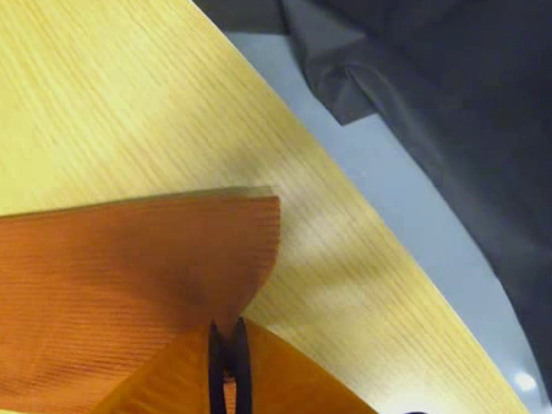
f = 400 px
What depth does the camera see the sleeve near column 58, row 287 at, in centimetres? Estimated at 16.3 cm.
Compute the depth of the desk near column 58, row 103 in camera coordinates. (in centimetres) Maybe 15.8 cm.
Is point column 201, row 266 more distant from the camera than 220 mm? No
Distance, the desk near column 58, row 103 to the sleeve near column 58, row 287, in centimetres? Somewhere around 9.9 cm.
